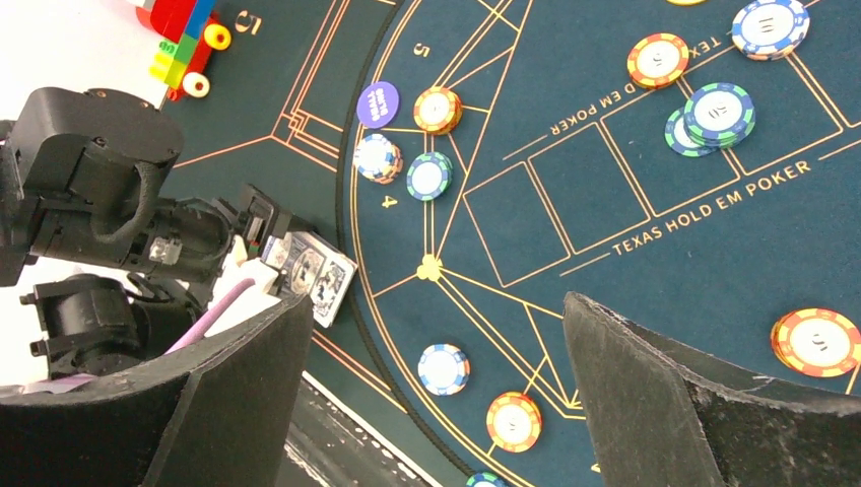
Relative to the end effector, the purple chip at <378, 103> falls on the left.
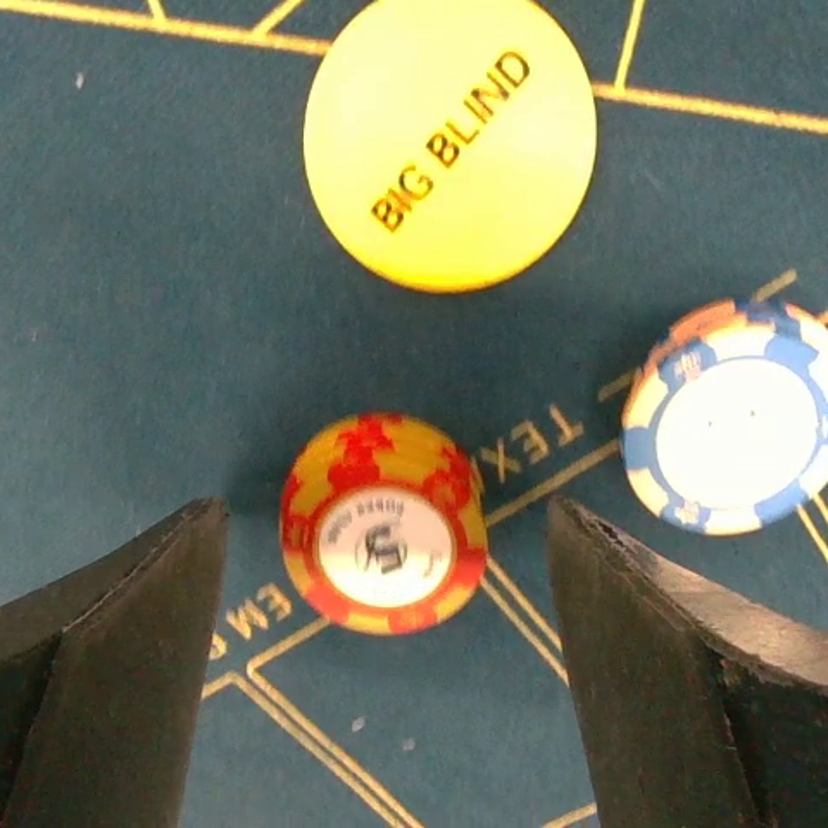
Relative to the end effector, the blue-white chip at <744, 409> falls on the right.
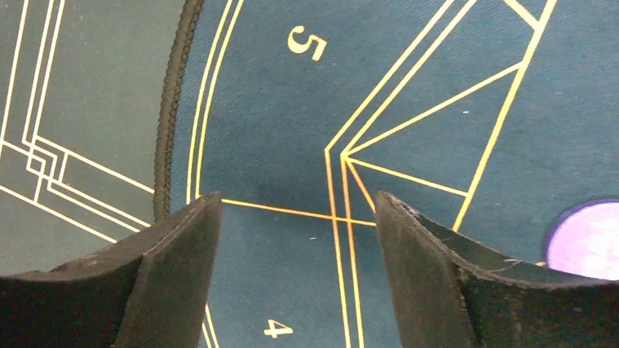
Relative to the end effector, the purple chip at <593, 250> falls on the right.
